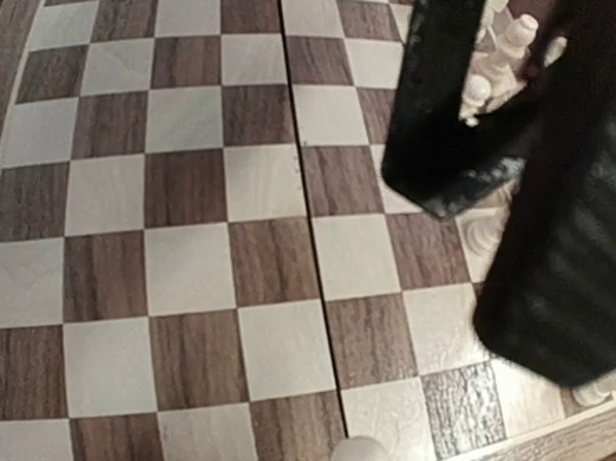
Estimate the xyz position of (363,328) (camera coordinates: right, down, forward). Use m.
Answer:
(0.019, 0.033, 0.154)

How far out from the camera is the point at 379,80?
20.0 centimetres

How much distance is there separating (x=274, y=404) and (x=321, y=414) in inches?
0.61

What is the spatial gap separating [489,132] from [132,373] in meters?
0.123

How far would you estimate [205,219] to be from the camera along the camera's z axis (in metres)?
0.160

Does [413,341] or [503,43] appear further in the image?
[503,43]

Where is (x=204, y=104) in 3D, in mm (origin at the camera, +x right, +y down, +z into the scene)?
(-42, -50, 179)

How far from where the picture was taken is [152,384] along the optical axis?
0.446ft

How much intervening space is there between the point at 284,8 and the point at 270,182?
96 millimetres

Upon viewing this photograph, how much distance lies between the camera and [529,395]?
0.506ft

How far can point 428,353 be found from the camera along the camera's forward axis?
0.507 feet

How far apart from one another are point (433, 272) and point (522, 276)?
5.55 inches

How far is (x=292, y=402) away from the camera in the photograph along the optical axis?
0.141 meters

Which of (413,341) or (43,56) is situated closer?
(413,341)

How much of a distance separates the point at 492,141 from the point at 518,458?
13.1 centimetres

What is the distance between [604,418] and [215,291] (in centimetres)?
16.4

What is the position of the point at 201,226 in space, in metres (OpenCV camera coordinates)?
(-0.037, -0.002, 0.159)

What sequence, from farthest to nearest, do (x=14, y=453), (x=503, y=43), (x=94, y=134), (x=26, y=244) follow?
(x=503, y=43) > (x=94, y=134) > (x=26, y=244) > (x=14, y=453)

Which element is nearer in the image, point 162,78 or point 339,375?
point 339,375

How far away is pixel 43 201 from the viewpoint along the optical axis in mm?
153

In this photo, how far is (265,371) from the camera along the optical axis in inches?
5.64

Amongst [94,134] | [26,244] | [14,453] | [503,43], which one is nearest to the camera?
[14,453]

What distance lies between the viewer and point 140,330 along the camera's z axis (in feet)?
0.466
